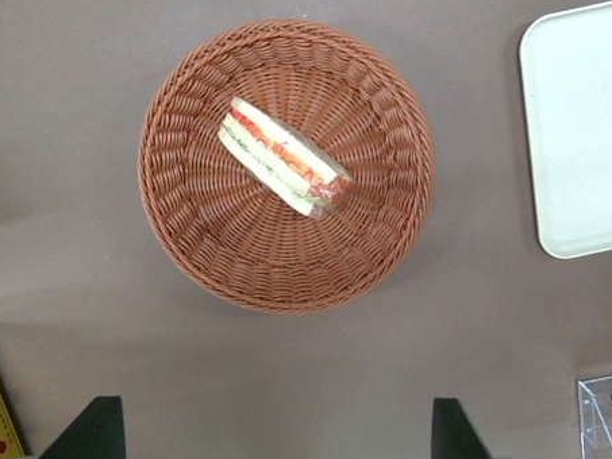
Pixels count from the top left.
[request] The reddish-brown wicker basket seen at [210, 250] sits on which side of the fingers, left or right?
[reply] left
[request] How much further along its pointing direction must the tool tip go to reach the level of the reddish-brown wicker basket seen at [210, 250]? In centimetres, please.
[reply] 40.7 cm
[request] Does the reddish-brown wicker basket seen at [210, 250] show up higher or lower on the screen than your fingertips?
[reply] higher
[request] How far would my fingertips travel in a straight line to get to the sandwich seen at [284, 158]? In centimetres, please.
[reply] 33.1 cm
